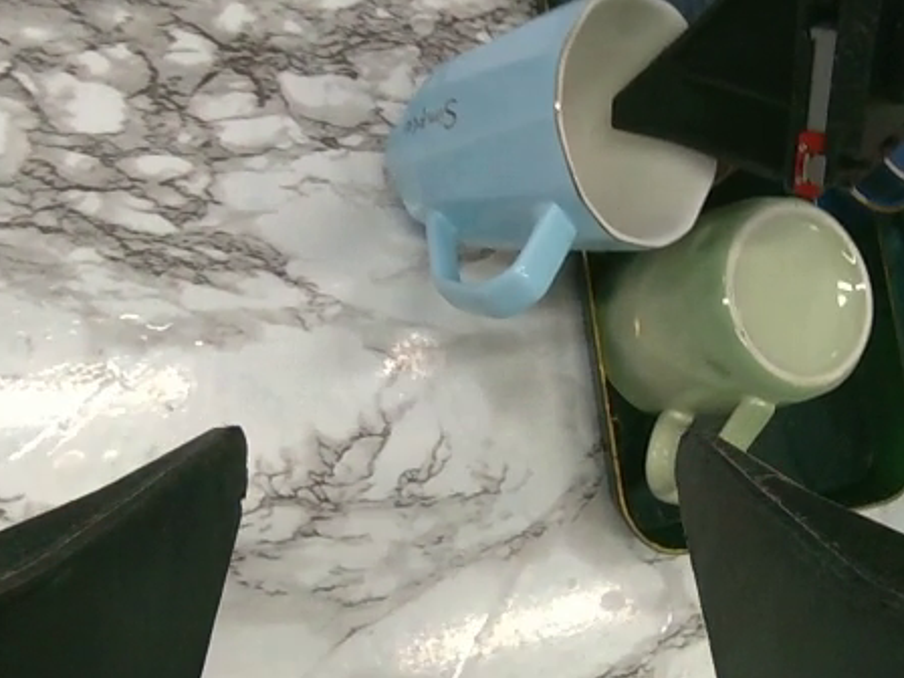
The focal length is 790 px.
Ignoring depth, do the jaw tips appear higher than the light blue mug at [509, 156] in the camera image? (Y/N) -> N
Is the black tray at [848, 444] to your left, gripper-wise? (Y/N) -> N
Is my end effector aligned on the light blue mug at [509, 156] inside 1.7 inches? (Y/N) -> Y
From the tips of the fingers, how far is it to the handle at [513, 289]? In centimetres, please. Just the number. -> 10.1
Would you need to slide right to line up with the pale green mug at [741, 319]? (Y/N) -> Y
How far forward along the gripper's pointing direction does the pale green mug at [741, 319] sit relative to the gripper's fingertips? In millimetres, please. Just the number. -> 112
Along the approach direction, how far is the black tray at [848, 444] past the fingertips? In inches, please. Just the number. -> 5.7
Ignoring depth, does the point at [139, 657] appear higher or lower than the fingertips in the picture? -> lower
